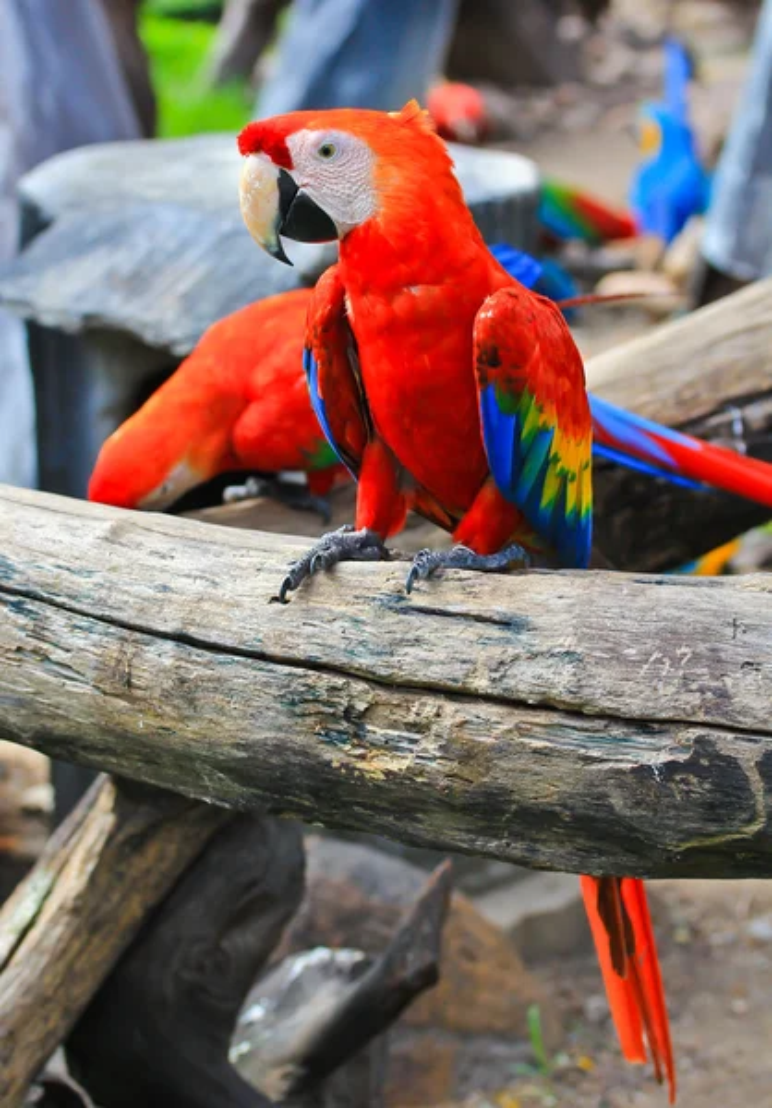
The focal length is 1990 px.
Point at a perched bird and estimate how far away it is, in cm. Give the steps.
Location: (438, 407)
Edge pixels: (335, 111), (675, 1086)
Span in pixels = √((675 − 335)² + (1086 − 111)²) = 1033 px
Physical span ≈ 78.0 cm
Depth = focal length × physical span / span in pixels = 1990 × 78.0 / 1033 = 150.3 cm
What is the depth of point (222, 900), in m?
1.770
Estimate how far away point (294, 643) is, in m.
1.372
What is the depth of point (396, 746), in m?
1.329
